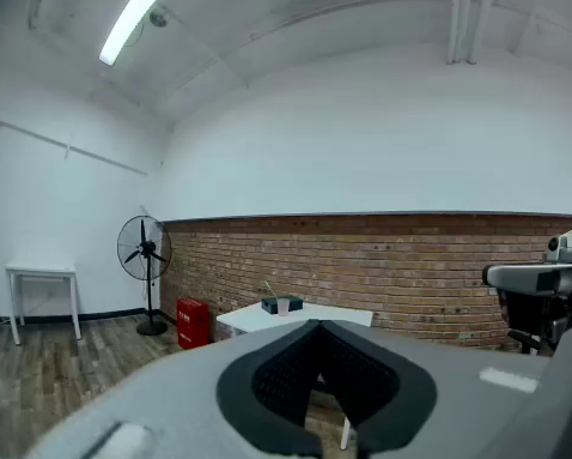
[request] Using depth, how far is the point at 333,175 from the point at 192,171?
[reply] 1.79 m.
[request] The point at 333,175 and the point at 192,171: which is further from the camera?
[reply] The point at 192,171.
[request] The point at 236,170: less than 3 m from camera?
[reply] Yes.
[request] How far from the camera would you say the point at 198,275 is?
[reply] 2.03 m.
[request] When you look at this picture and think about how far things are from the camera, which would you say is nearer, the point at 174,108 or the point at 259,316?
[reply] The point at 259,316.
